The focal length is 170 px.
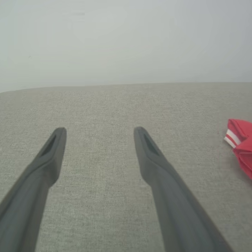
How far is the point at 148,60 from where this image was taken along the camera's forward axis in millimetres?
581

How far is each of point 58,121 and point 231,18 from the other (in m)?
0.582

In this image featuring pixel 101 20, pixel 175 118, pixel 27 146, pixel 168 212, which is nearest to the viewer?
pixel 168 212

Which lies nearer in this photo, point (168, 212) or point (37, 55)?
point (168, 212)

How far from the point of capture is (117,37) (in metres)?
0.534

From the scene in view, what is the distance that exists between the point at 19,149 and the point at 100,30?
1.456 ft

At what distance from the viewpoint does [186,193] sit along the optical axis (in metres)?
0.068

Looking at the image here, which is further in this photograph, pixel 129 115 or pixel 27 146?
pixel 129 115

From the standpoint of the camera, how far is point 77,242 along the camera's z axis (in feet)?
0.514

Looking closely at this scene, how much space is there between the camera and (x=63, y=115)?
0.315 metres

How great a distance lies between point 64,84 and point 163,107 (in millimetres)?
432

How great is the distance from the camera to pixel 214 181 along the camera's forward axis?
0.209 meters

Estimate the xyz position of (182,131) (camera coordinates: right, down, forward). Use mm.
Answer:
(87, 8, 274)

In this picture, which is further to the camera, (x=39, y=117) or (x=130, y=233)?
(x=39, y=117)

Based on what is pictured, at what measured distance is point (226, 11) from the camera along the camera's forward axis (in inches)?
19.99

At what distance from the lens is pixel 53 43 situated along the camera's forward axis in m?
0.534

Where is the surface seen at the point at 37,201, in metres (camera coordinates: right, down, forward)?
(-0.035, 0.030, 0.063)

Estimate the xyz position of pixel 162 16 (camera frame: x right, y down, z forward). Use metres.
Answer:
(0.109, -0.329, 0.505)

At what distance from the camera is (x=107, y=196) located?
191 mm

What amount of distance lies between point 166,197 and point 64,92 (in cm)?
40.4

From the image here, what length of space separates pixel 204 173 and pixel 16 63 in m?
0.668

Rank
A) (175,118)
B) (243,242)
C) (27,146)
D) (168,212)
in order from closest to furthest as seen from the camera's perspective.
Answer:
(168,212)
(243,242)
(27,146)
(175,118)

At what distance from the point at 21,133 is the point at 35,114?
60mm
